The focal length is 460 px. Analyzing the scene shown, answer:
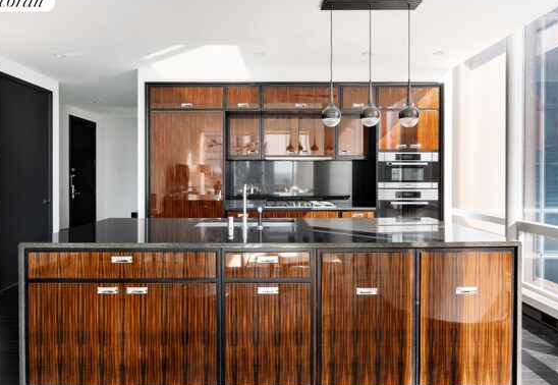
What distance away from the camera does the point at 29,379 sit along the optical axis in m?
2.52

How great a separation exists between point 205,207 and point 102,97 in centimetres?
304

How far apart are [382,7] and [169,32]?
6.09 feet

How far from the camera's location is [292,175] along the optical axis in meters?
5.99

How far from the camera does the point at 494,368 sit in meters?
2.58

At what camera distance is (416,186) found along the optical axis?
219 inches

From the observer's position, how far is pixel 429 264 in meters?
2.55

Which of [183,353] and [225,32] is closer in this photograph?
[183,353]

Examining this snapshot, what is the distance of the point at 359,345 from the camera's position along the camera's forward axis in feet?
8.37

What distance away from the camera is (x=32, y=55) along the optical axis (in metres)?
4.71

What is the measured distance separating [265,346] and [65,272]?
1.18 metres

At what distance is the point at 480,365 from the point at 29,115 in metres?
5.30

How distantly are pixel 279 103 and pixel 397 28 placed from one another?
1.84 m

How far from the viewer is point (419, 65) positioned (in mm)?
5236

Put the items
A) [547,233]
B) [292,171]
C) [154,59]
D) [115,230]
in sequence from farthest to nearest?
[292,171]
[154,59]
[547,233]
[115,230]

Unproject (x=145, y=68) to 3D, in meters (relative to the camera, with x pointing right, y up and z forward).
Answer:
(-1.56, 1.43, 5.27)

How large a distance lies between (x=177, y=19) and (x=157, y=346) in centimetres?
259

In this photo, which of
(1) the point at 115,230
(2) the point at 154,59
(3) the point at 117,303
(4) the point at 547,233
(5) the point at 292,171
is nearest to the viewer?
(3) the point at 117,303

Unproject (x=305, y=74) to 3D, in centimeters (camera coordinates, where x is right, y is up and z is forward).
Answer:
(32, 139, 542)

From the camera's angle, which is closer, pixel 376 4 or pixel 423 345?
pixel 423 345

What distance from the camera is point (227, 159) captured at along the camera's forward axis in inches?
221

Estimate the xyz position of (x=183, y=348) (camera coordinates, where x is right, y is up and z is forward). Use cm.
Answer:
(-53, -87, 252)

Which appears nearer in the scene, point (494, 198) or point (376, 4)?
point (376, 4)
